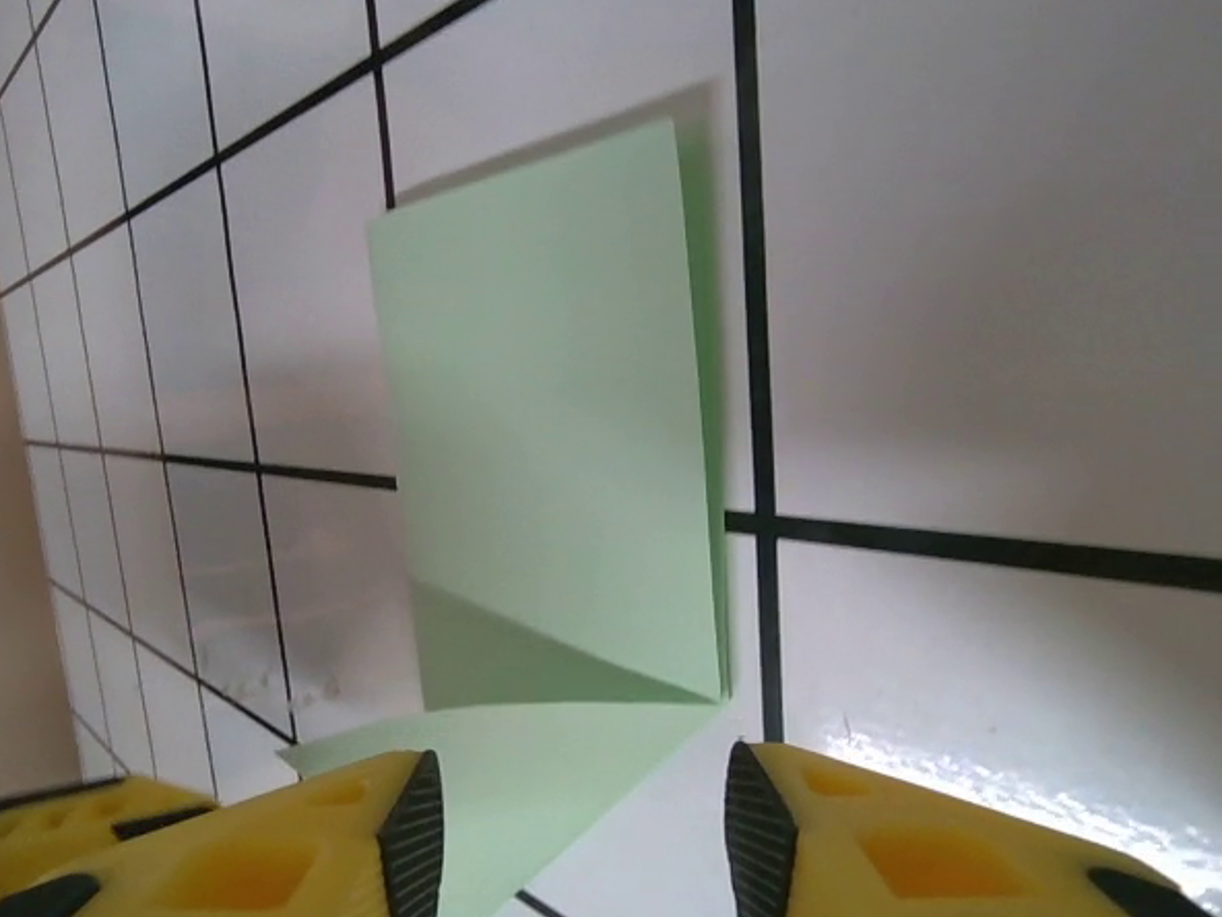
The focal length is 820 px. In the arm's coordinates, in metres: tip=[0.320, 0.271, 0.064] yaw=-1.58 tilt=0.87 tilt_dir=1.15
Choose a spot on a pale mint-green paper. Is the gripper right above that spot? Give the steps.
Pale mint-green paper: at (533, 288)
Going straight down, the gripper lands at: (823, 670)
Gap right in the image ≈ -0.063 m
Gap up in the image ≈ 0.062 m
Image right, in the arm's axes = (cos(yaw), sin(yaw)) = (cos(-1.58), sin(-1.58)) = (-0.009, -1.000)
Image up, in the arm's axes = (-sin(yaw), cos(yaw)) = (1.000, -0.009)
Move = gap right · image right + gap up · image up = -0.063 · (-0.009, -1.000) + 0.062 · (1.000, -0.009) = (0.063, 0.062) m
Goal = tip + move = (0.320, 0.271) + (0.063, 0.062) = (0.383, 0.333) m
Length of the move = √(0.063² + 0.062²) = 0.088 m
Lined up (within 0.02 m)? 0.088 ≥ 0.02, so no
